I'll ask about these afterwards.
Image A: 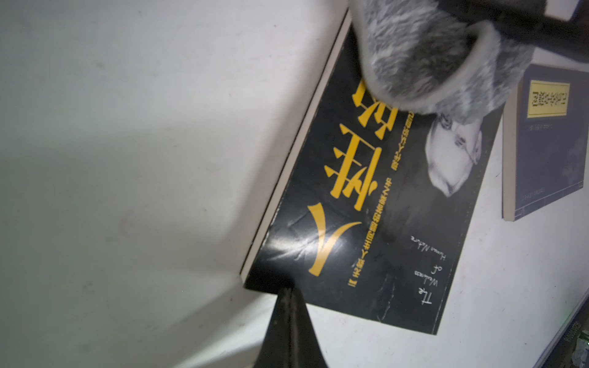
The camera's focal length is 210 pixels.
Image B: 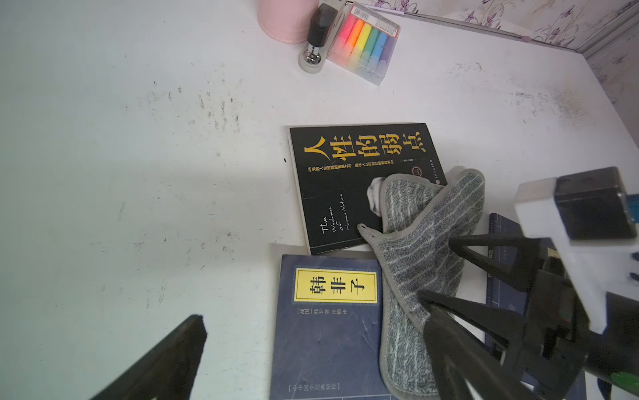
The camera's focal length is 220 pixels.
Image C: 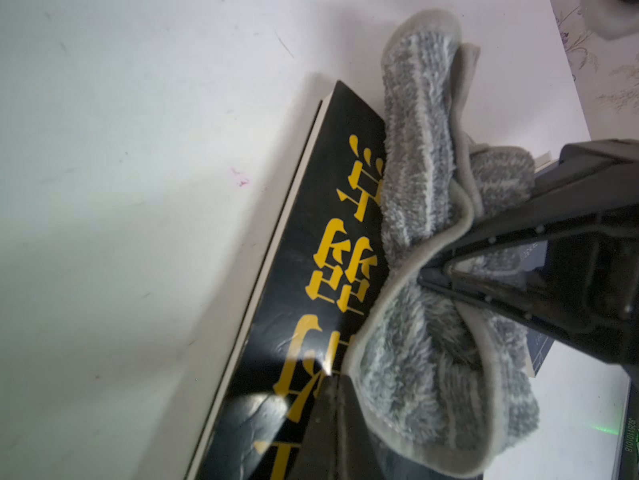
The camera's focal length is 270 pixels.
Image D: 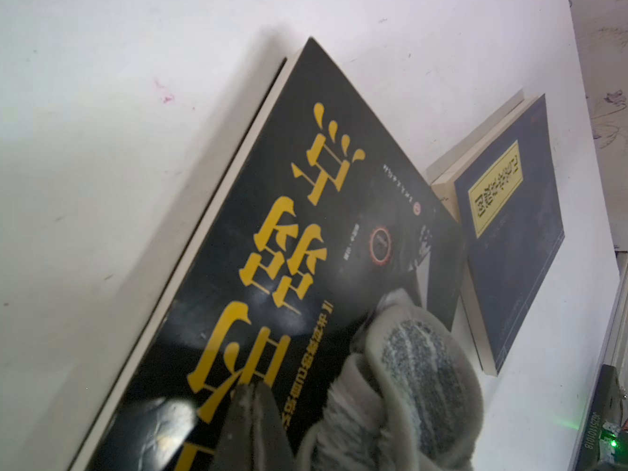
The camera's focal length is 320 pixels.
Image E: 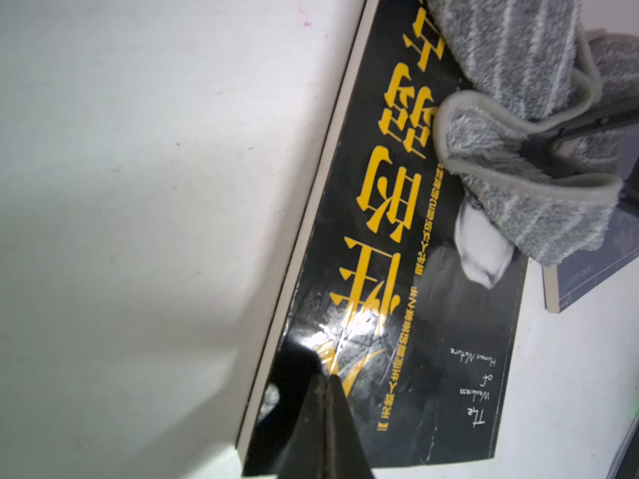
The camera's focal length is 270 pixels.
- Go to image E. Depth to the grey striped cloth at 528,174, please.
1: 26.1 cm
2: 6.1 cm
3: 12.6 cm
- 3: 12.6 cm
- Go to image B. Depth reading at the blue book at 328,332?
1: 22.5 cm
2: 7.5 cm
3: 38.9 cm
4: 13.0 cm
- 1: 22.5 cm
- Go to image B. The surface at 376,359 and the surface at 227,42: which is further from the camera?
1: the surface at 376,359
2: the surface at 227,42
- 2: the surface at 227,42
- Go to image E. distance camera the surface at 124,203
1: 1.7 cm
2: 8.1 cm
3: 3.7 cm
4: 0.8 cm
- 2: 8.1 cm
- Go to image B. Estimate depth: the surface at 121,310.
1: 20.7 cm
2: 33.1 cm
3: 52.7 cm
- 1: 20.7 cm
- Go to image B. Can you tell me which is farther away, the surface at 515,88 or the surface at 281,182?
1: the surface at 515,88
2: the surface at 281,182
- 1: the surface at 515,88
